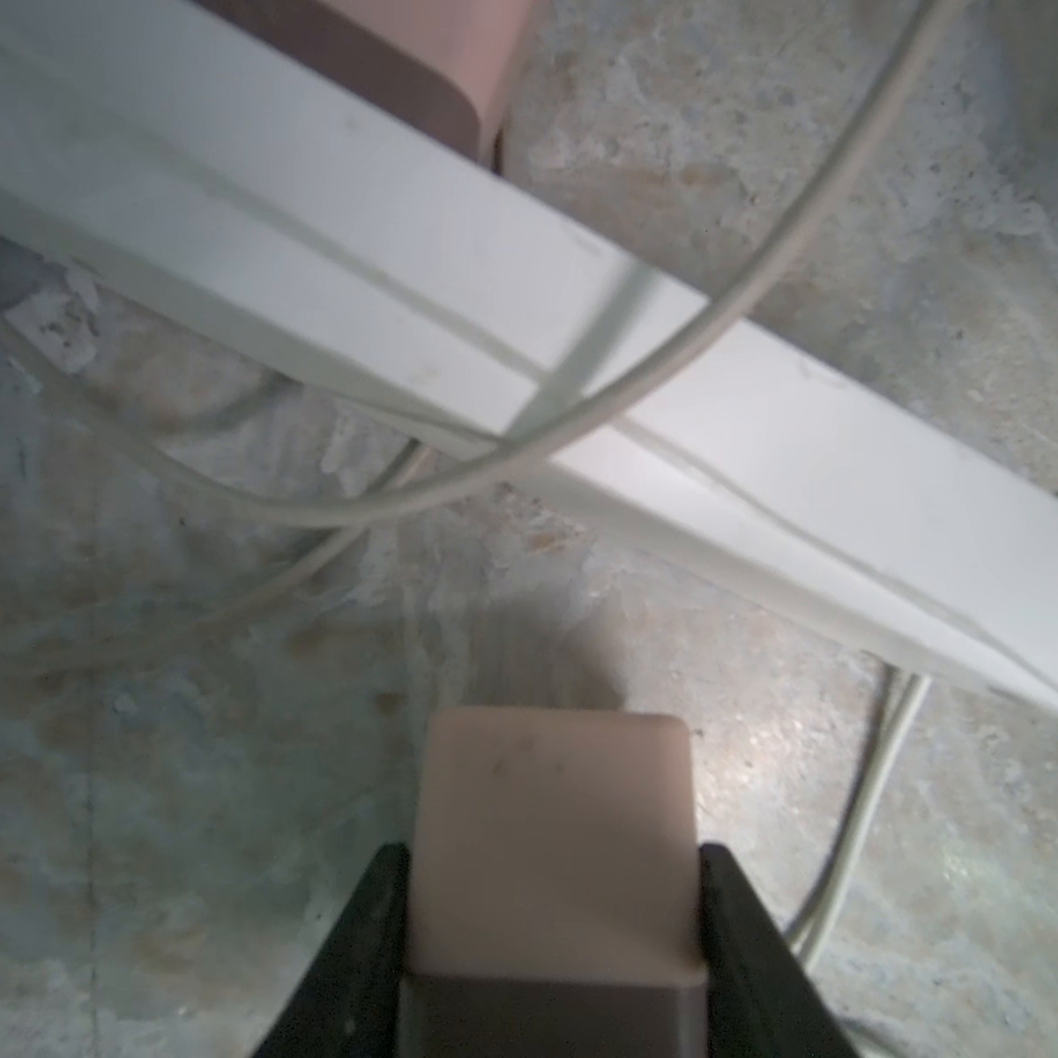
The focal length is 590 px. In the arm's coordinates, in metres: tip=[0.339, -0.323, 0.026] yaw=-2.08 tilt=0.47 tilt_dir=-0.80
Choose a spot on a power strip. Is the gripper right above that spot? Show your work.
Power strip: at (350, 274)
Spot straight below the gripper: (543, 875)
Offset right in the picture ≈ -0.025 m
Offset up in the picture ≈ 0.077 m
Picture right, in the arm's axes = (cos(yaw), sin(yaw)) = (cos(-2.08), sin(-2.08)) = (-0.487, -0.873)
Picture up, in the arm's axes = (-sin(yaw), cos(yaw)) = (0.873, -0.487)
Move = offset right · picture right + offset up · picture up = -0.025 · (-0.487, -0.873) + 0.077 · (0.873, -0.487) = (0.079, -0.016) m
New position = tip + move = (0.339, -0.323) + (0.079, -0.016) = (0.418, -0.339) m
Distance to move = √(0.079² + (-0.016)²) = 0.081 m
Lined up (within 0.02 m)? 0.081 ≥ 0.02, so no
